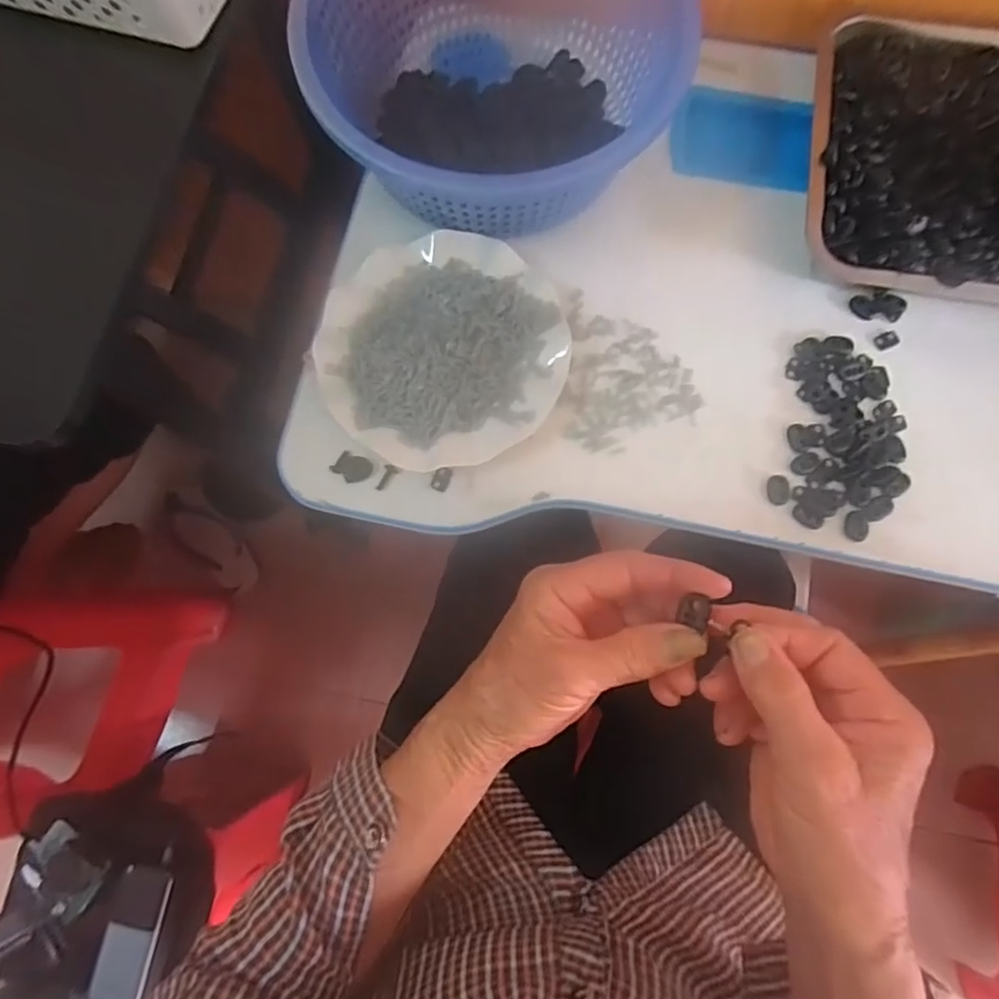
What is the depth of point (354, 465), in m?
0.453
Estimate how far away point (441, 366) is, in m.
0.441
